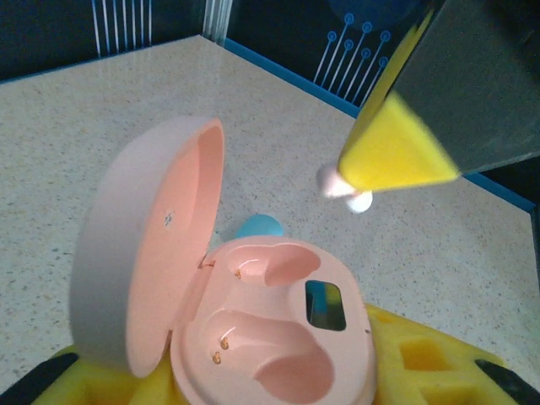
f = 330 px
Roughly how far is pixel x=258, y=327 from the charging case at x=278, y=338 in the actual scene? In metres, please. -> 0.005
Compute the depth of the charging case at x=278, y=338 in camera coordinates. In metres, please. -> 0.065
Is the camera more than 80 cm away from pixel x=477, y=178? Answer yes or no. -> No
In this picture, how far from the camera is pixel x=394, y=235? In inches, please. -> 16.1
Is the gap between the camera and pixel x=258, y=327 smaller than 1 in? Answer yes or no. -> No
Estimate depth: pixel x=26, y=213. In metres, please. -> 0.299
